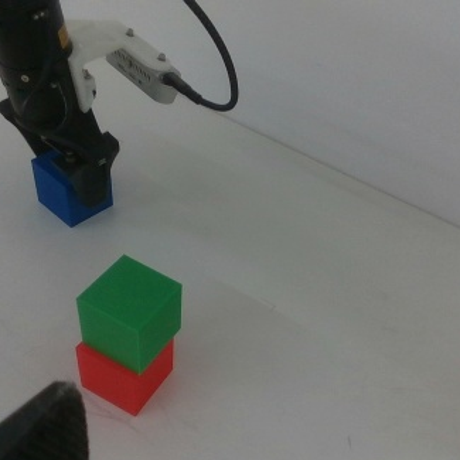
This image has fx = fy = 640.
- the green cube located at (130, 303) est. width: 3 in.
